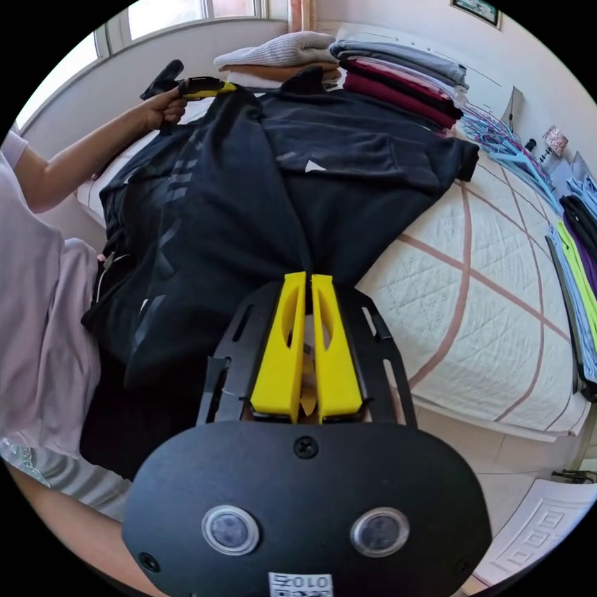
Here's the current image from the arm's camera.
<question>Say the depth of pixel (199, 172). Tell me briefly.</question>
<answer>Looks like 23.8 cm.</answer>
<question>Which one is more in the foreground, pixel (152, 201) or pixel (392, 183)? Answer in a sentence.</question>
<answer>Pixel (392, 183) is closer to the camera.</answer>
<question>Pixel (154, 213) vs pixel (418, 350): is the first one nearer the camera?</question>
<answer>No.</answer>
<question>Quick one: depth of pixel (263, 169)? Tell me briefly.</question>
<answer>About 22.6 cm.</answer>
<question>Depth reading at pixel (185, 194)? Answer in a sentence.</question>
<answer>It's 23.3 cm away.</answer>
